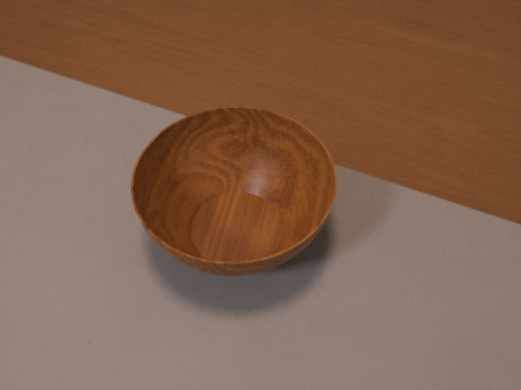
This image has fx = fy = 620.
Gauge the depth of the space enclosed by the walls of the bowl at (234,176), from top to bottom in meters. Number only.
0.046
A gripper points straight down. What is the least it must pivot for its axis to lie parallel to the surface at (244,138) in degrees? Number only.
27
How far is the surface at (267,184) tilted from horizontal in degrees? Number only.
49
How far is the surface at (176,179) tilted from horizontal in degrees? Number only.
56
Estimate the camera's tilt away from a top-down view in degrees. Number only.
39
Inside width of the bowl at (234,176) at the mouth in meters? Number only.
0.104
